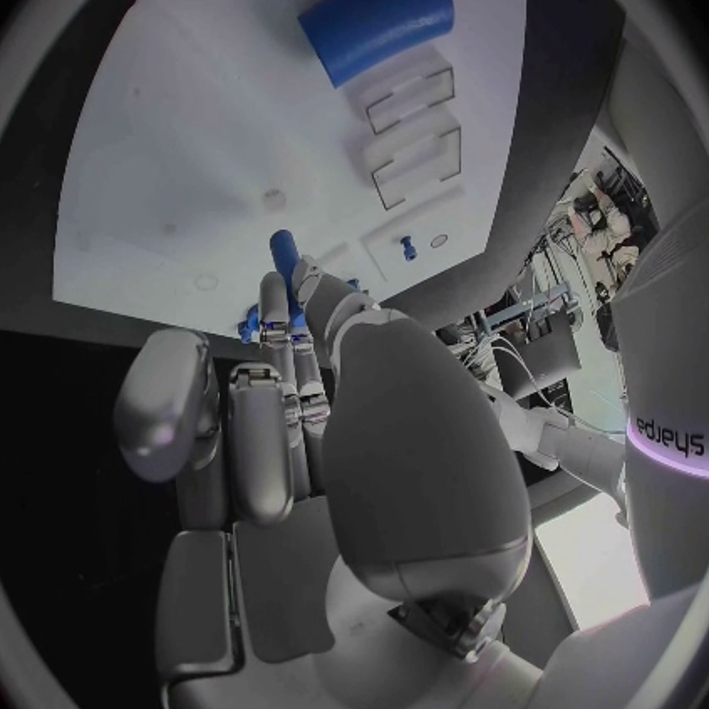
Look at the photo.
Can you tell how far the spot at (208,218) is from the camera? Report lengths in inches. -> The camera is 5.2 in from the spot at (208,218).
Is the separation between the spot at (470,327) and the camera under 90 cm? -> no
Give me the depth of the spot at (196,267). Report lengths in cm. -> Depth: 16.7 cm.
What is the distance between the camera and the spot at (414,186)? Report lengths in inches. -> Roughly 6.0 in from the viewpoint.
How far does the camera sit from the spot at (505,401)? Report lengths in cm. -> 37.0 cm from the camera.
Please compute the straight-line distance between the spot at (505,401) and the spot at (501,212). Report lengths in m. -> Somewhere around 0.271 m.
